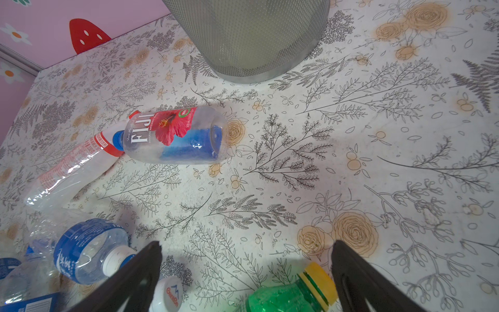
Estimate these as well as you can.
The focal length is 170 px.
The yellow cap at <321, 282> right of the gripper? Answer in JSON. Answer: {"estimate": true}
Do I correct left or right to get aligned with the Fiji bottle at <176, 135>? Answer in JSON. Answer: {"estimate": "left"}
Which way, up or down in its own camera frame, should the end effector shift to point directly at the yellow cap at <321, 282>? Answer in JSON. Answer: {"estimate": "down"}
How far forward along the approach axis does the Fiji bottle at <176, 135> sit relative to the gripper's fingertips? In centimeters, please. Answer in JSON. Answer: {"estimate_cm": 12.5}
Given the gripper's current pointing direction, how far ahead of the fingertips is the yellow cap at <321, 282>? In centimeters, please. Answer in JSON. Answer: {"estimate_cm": 2.4}
